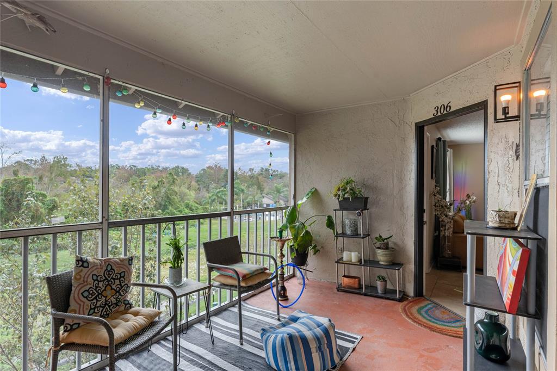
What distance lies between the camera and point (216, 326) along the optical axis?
109 inches

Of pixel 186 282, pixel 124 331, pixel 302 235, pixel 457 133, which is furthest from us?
pixel 457 133

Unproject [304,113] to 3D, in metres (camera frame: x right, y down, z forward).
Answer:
(0.38, -1.06, 4.30)

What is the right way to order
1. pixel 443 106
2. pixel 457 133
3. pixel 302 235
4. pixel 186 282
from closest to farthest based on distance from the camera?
pixel 186 282 → pixel 443 106 → pixel 302 235 → pixel 457 133

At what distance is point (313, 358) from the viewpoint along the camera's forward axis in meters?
2.00

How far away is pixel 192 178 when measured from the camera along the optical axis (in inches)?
113

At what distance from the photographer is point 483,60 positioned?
2.51 m

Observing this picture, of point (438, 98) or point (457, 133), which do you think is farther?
point (457, 133)

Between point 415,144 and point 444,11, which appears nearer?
point 444,11

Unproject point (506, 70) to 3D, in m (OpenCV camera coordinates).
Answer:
(1.83, -0.92, 2.34)

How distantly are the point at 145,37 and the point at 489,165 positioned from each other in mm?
2865

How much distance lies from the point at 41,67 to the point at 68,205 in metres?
0.90

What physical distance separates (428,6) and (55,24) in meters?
2.33

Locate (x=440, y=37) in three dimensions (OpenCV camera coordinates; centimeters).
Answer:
(119, -109, 214)

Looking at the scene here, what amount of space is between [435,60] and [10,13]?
9.88ft

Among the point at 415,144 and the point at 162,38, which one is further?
the point at 415,144

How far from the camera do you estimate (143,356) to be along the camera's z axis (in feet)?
7.43

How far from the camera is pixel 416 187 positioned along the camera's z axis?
11.4 feet

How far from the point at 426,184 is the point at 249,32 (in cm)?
296

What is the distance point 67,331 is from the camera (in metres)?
1.60

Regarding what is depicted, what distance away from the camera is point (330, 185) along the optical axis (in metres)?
4.10

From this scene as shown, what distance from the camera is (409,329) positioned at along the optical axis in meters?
2.71

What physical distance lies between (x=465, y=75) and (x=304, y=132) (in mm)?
2092
